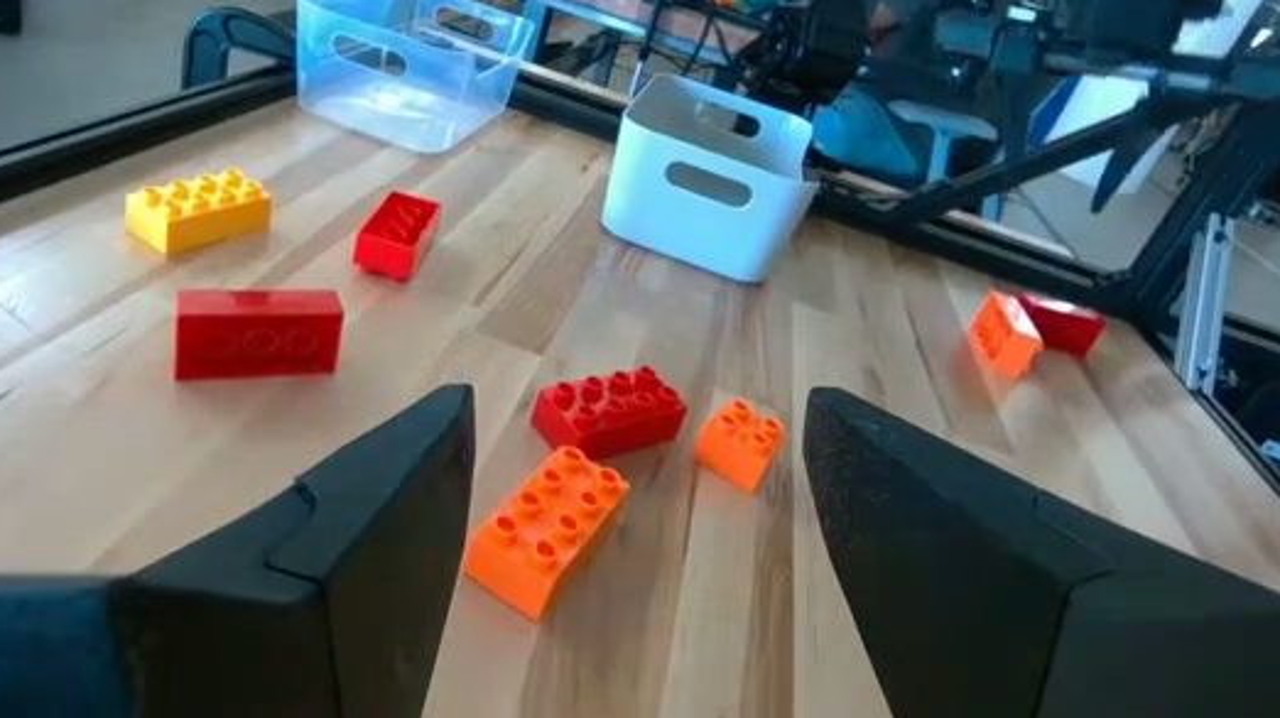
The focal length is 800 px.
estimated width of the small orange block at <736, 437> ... 3cm
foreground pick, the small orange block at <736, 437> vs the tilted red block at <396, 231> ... the small orange block
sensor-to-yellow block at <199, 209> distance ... 40cm
